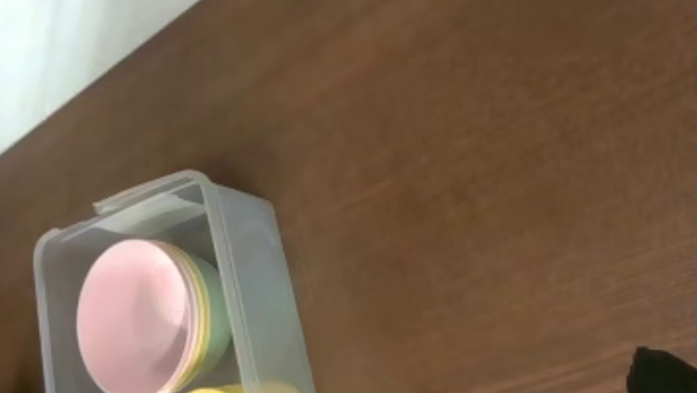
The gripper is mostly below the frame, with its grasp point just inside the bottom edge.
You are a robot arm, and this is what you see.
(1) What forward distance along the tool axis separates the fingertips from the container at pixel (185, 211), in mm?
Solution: 364 millimeters.
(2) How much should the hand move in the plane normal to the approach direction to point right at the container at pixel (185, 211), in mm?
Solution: Left by 85 millimeters, then down by 175 millimeters.
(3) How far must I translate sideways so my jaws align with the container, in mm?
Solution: Left by 85 millimeters.
